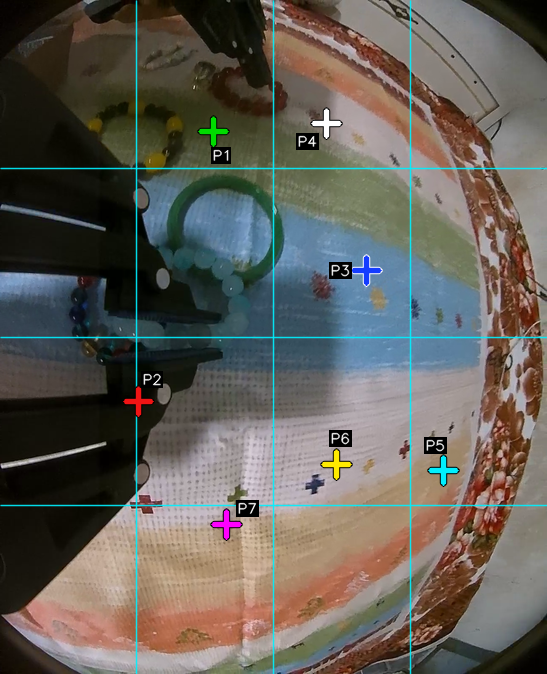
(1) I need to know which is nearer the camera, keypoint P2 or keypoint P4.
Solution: Keypoint P2
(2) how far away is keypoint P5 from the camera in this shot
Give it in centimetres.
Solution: 26.8cm
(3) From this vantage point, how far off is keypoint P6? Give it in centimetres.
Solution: 17.7cm
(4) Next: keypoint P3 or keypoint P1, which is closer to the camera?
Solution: Keypoint P1
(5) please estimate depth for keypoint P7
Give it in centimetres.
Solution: 13.7cm
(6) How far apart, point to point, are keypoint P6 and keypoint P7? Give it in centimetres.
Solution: 9.3cm
